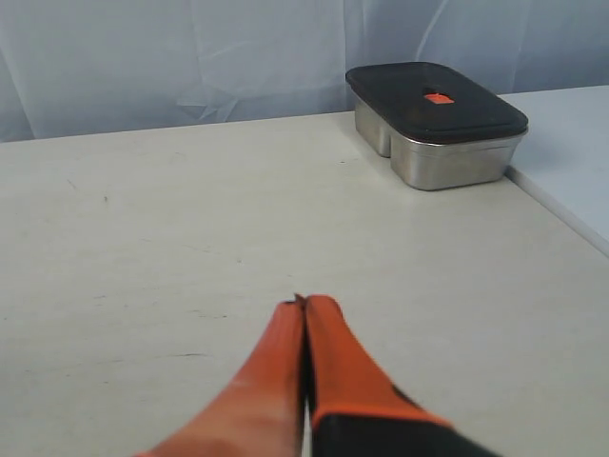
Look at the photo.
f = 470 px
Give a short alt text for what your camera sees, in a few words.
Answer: Orange gripper facing a lidded metal container on a table
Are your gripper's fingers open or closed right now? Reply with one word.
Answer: Closed
Pixel (214, 42): less than 100 cm from camera? Return a boolean.
Answer: True
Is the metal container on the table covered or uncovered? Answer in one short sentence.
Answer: The metal container is covered with its lid.
